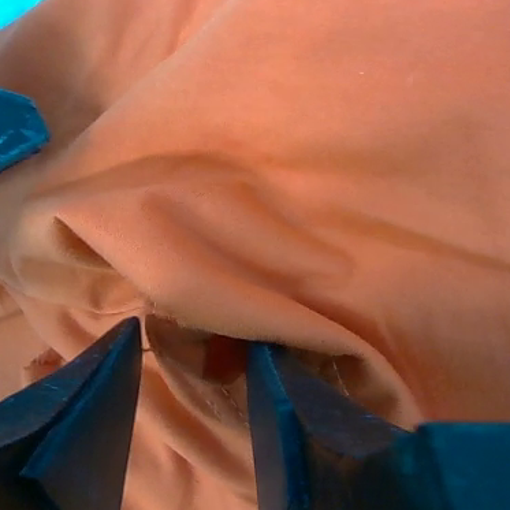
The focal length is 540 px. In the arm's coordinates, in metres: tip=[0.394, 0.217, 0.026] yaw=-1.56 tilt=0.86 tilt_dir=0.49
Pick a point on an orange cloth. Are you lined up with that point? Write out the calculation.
Orange cloth: pixel (356, 153)
Where the gripper would land, going straight down: (191, 333)
Error right in the picture ≈ 0.044 m
Error up in the picture ≈ 0.048 m
Picture right, in the arm's axes = (cos(yaw), sin(yaw)) = (cos(-1.56), sin(-1.56)) = (0.011, -1.000)
Picture up, in the arm's axes = (-sin(yaw), cos(yaw)) = (1.000, 0.011)
Move = error right · picture right + error up · picture up = 0.044 · (0.011, -1.000) + 0.048 · (1.000, 0.011) = (0.048, -0.043) m
Target = tip + move = (0.394, 0.217) + (0.048, -0.043) = (0.442, 0.174) m
Length of the move = √(0.048² + (-0.043)²) = 0.064 m
Lined up (within 0.02 m)? 0.064 ≥ 0.02, so no
